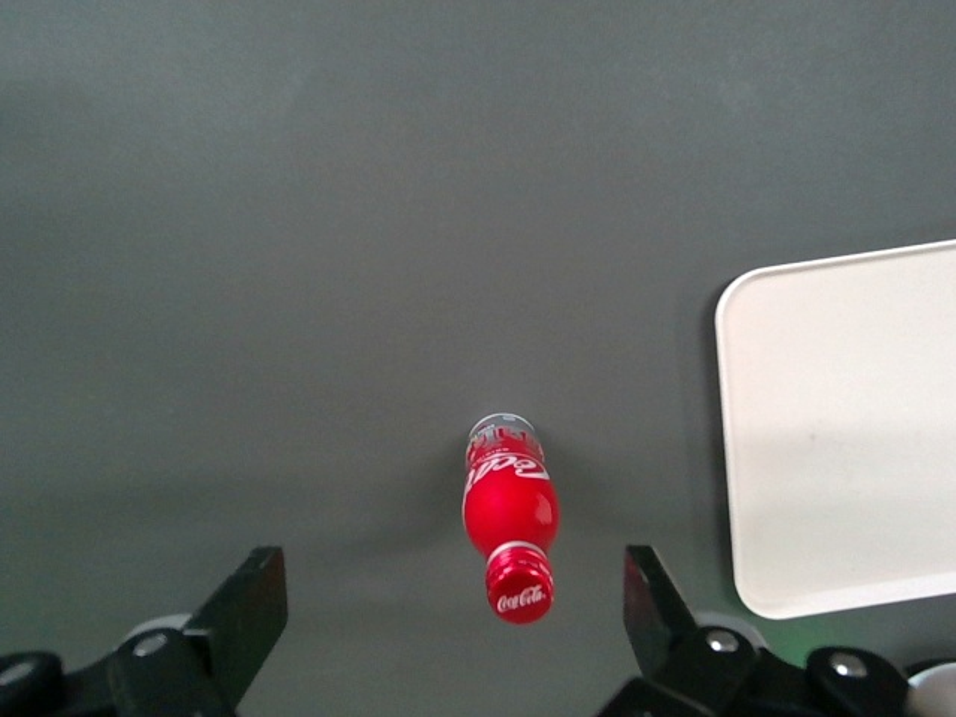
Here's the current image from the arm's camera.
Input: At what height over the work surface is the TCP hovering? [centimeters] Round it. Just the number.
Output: 25
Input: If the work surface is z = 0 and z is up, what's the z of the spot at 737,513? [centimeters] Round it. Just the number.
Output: 0
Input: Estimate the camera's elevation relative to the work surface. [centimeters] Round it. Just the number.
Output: 39
